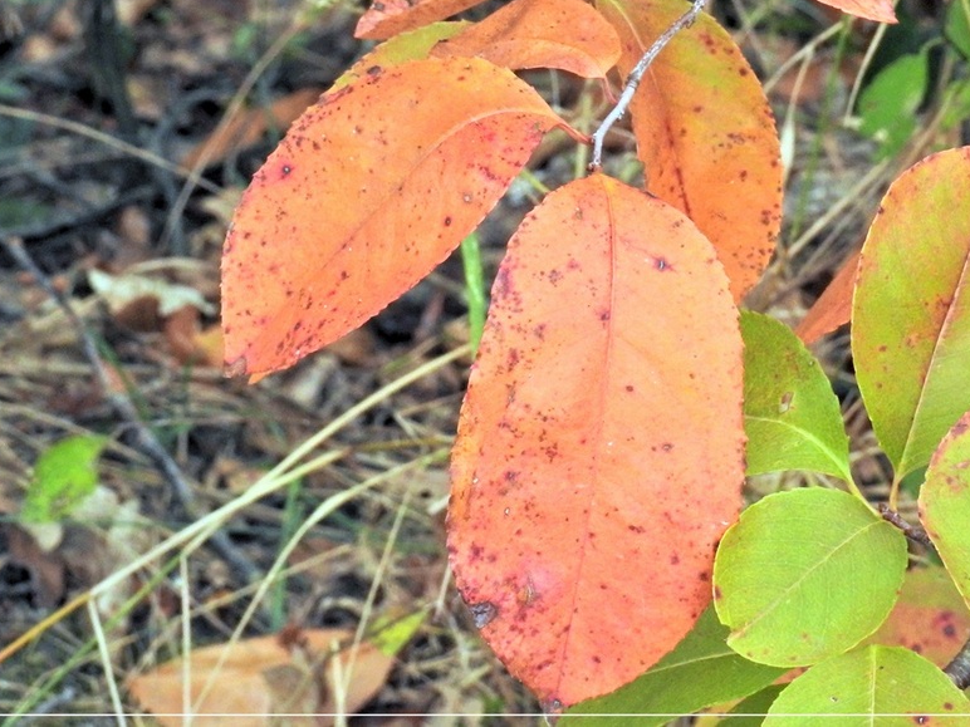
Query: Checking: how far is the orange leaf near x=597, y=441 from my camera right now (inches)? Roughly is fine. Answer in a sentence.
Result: The camera sees the orange leaf near x=597, y=441 at a depth of 12in.
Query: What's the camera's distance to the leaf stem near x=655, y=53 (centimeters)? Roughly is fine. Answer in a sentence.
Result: From the lens, the leaf stem near x=655, y=53 is about 32cm away.
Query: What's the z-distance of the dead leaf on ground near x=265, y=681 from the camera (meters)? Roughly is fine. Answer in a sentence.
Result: The distance from the camera to the dead leaf on ground near x=265, y=681 is 0.53m.
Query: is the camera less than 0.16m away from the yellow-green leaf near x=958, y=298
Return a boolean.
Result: False
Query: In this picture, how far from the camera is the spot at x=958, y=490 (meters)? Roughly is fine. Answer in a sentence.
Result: The spot at x=958, y=490 is at a depth of 0.31m.
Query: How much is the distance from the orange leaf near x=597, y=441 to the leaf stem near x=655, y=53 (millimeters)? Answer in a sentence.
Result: From the orange leaf near x=597, y=441 to the leaf stem near x=655, y=53 it is 63mm.
